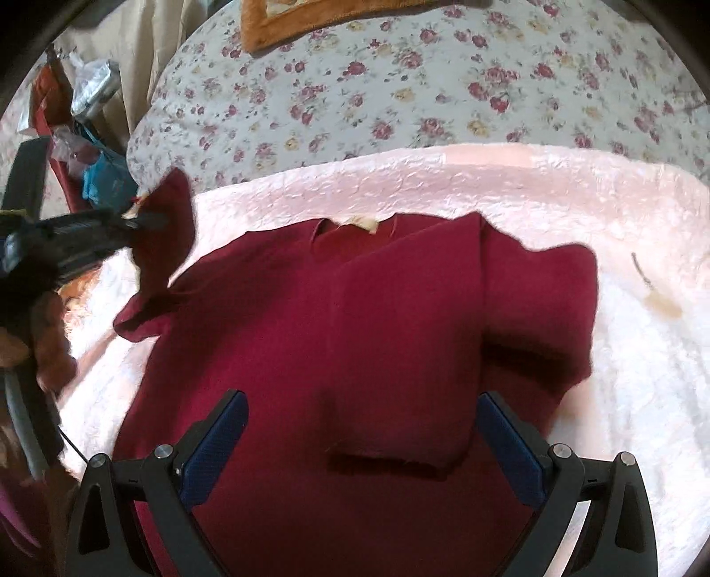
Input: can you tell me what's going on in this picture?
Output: a dark red garment is lying partly folded on a pale fluffy blanket, with gripper jaws in front of it and a hand holding a black device at the left.
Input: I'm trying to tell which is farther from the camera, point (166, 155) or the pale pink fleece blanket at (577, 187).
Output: point (166, 155)
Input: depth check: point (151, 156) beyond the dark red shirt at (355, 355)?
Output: Yes
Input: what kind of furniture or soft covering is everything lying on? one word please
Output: blanket
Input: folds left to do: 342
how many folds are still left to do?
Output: there are 342 folds left to do.
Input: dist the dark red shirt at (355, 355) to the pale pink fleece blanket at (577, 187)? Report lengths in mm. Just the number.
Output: 289
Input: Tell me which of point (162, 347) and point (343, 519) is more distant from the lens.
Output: point (162, 347)
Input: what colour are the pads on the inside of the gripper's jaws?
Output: dark blue
